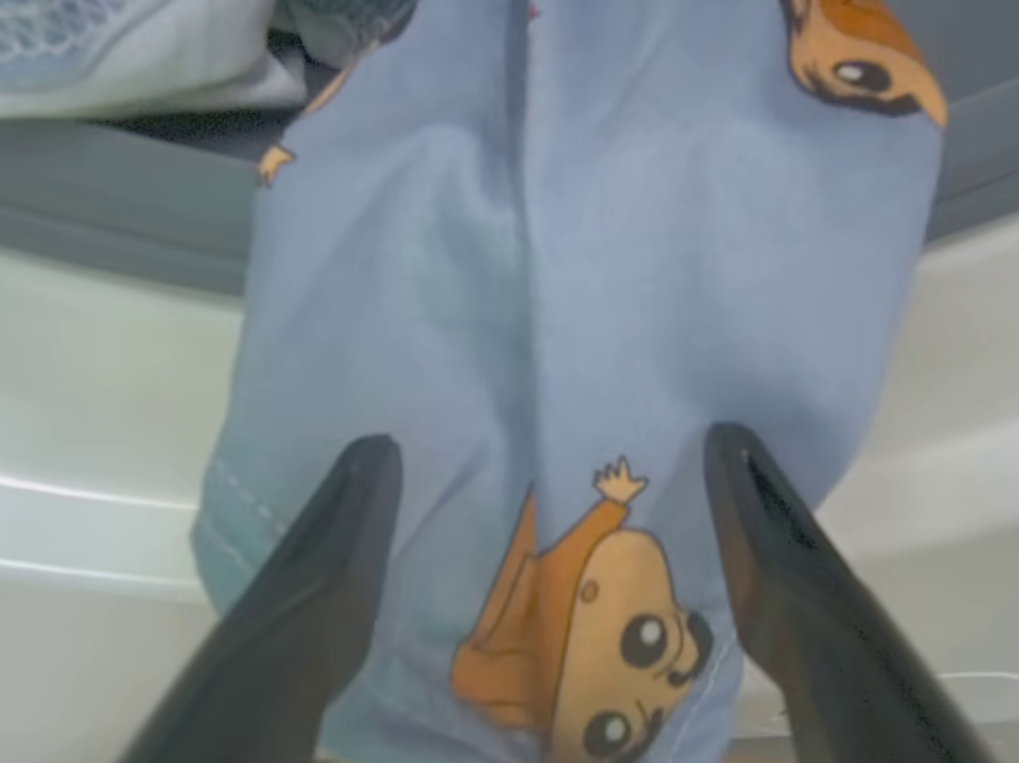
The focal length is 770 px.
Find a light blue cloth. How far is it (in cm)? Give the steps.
Position in the image: (593, 204)
Edges: (264, 179), (885, 350)
Apparent span = sqrt((885 - 264)^2 + (350 - 179)^2) = 644 px
Actual span: about 8.3 cm
Distance from the camera = focal length * actual span / apparent span = 770 * 8.3 / 644 = 9.9 cm
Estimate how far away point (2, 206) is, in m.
0.108
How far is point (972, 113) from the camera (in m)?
0.111
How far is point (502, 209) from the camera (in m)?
0.097
